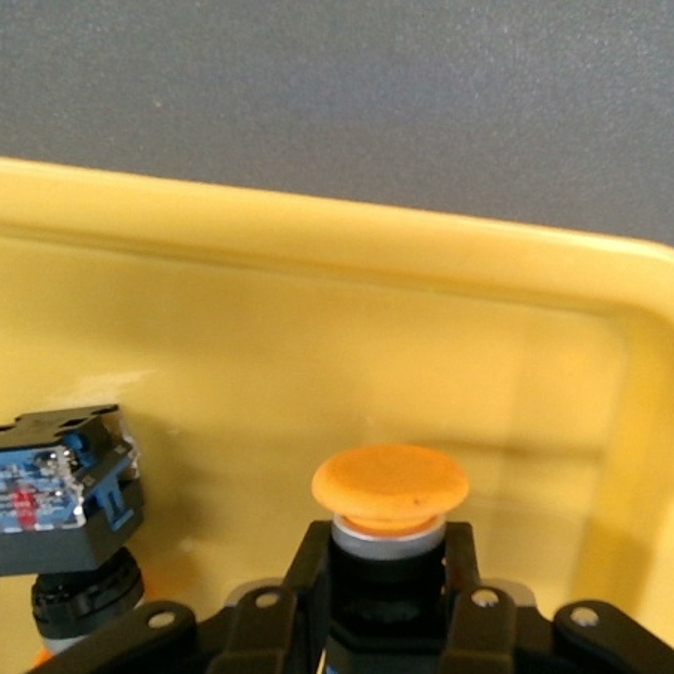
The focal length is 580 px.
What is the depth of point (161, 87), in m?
0.150
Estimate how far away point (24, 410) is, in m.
0.180
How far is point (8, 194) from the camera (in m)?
0.130
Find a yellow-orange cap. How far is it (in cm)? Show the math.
Position in the image: (389, 486)
Opposite edges: (312, 491), (468, 491)
Span in the image = 468 - 312 = 156 px
Physical span ≈ 3.8 cm
Depth = focal length × physical span / span in the image = 580 × 3.8 / 156 = 14.1 cm
